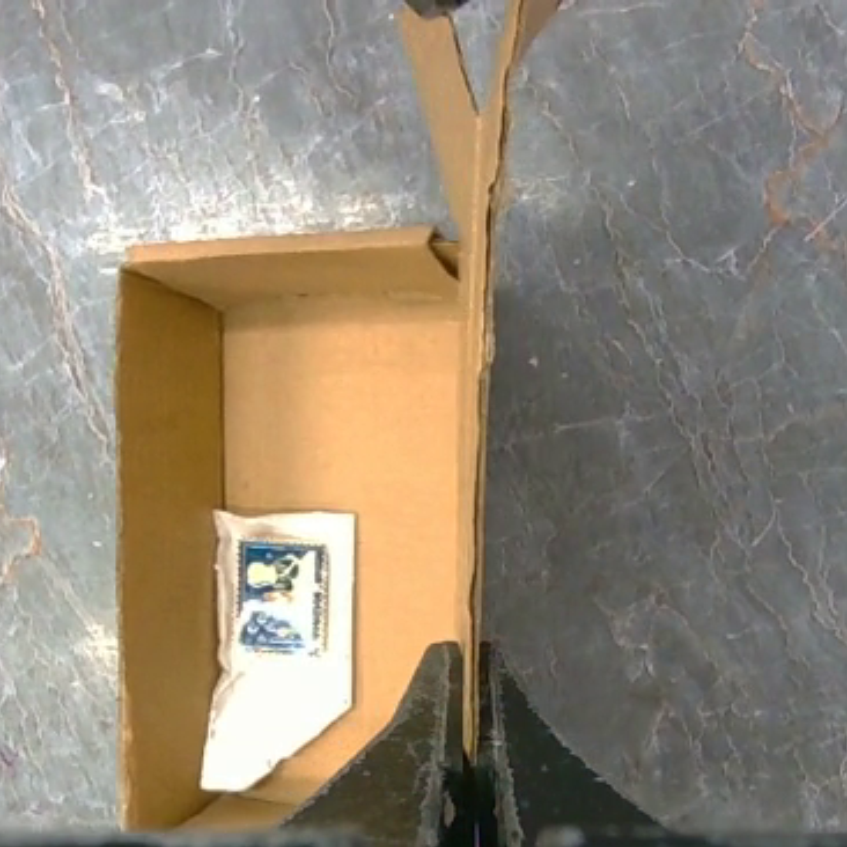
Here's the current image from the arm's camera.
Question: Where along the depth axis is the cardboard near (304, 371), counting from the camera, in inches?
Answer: About 11.6 inches

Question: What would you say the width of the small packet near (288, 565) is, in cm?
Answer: About 4.4 centimeters

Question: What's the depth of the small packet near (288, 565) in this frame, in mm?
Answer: About 298 millimeters

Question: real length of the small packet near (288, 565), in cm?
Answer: About 8.4 centimeters

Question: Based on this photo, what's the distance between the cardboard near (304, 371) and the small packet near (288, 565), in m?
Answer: About 0.064 meters

